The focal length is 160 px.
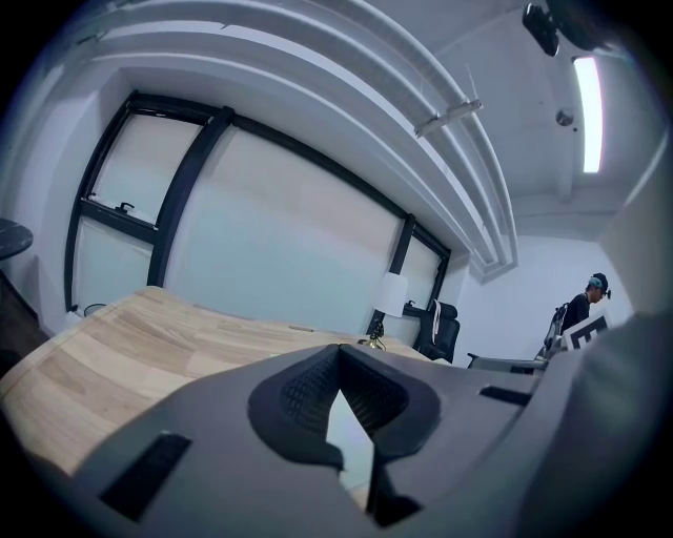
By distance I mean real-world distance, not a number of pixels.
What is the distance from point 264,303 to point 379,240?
0.98 meters

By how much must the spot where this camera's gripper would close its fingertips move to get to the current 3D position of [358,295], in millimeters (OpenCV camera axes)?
(162, 157, 1141)

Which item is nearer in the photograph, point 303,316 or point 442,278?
point 303,316

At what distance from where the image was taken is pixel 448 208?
1.22 m

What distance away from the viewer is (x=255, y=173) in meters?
0.80

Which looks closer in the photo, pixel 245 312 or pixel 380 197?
pixel 245 312

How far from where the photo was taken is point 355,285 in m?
1.23

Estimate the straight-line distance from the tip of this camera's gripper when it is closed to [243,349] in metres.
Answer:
0.41

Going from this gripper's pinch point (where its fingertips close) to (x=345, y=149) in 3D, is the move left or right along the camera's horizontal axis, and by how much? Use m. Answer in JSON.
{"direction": "right", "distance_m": 0.044}

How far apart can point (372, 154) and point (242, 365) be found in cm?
110.5

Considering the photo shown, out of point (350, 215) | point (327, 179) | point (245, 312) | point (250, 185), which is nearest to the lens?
point (250, 185)

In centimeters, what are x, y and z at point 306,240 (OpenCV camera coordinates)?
(-19.5, -19.1, 100.6)

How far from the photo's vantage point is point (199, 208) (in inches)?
27.40

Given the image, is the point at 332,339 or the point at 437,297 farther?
the point at 437,297

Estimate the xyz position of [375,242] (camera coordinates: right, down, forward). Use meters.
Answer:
(0.318, -0.223, 1.261)

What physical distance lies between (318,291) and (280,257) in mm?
346

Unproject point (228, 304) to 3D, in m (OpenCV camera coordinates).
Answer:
(-0.650, 0.209, 0.840)

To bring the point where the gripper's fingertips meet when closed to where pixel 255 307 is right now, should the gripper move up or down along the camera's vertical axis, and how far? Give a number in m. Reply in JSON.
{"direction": "down", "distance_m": 0.183}

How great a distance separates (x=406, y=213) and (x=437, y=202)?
29.0cm

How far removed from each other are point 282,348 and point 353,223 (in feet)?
3.12

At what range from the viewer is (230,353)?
1.108 feet

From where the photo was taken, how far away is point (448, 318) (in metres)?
1.42

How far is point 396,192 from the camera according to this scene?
1080 mm

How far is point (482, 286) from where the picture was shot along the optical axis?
6.686 feet

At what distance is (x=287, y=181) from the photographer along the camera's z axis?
2.938 ft

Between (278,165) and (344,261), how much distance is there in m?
0.78

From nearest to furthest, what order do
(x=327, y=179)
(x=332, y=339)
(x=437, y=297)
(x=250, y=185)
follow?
(x=332, y=339) → (x=250, y=185) → (x=327, y=179) → (x=437, y=297)
